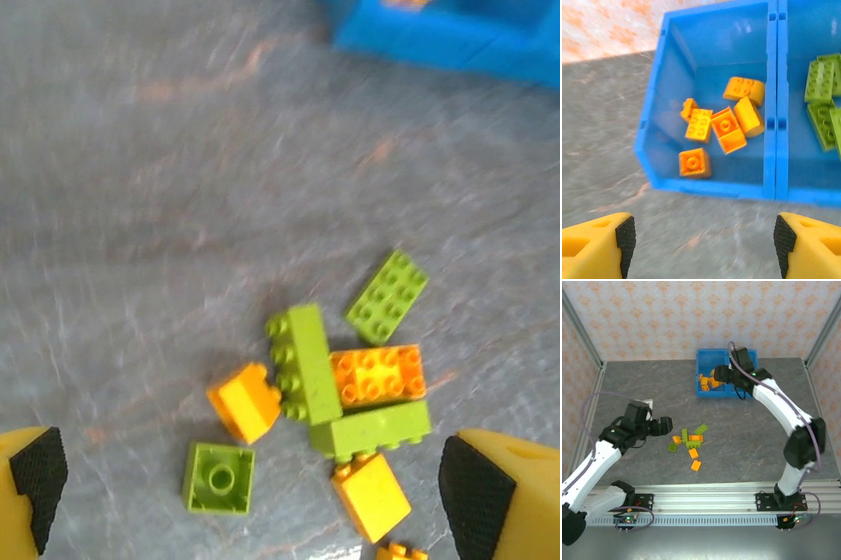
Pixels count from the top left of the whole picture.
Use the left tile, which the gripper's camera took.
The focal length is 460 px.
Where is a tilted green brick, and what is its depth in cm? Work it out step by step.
Location: (387, 298)
Edges: (368, 283), (406, 313)
Apparent size = √((406 − 368)² + (313 − 283)²) = 48 px
Actual size ≈ 3.3 cm
Depth = focal length × actual size ÷ apparent size = 460 × 3.3 ÷ 48 = 31.6 cm
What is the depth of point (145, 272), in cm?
26.4
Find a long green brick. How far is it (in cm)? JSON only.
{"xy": [306, 363], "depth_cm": 24.9}
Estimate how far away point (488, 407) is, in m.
0.319
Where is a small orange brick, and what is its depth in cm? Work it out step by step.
Location: (244, 400)
Edges: (232, 376), (267, 431)
Apparent size = √((267 − 232)² + (431 − 376)²) = 65 px
Actual size ≈ 3.3 cm
Depth = focal length × actual size ÷ apparent size = 460 × 3.3 ÷ 65 = 23.4 cm
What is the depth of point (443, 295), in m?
0.328
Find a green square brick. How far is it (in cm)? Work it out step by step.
Location: (219, 476)
Edges: (184, 475), (250, 484)
Apparent size = √((250 − 184)² + (484 − 475)²) = 67 px
Actual size ≈ 3.4 cm
Depth = focal length × actual size ÷ apparent size = 460 × 3.4 ÷ 67 = 23.3 cm
